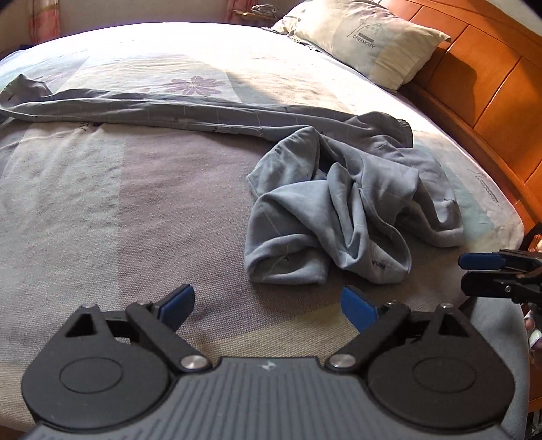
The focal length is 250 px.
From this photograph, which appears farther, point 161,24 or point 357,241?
point 161,24

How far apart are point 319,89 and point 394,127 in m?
0.202

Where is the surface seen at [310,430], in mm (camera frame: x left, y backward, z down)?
(-8, -36, 39)

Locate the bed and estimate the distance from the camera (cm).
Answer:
(101, 202), 18.4 cm

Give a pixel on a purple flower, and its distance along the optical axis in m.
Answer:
[196, 83], 0.376 m

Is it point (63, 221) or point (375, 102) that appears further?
point (375, 102)

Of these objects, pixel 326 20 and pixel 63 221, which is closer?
pixel 63 221

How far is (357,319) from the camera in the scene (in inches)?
4.94

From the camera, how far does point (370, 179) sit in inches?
9.00

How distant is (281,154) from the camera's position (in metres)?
0.249

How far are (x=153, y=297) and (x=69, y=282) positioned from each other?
2.71 inches

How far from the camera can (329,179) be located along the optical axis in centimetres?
21.8

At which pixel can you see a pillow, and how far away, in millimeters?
(366, 37), 665 millimeters

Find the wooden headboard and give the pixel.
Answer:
(491, 88)

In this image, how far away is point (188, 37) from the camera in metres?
0.624

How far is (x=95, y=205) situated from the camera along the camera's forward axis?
180 mm

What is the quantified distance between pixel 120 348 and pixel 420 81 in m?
1.081

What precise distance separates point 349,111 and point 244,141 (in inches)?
11.02

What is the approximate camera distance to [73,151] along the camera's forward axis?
21.0 centimetres

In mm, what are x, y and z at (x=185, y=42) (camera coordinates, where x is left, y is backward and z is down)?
(247, -573, -556)

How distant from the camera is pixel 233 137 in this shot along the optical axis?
0.287 meters
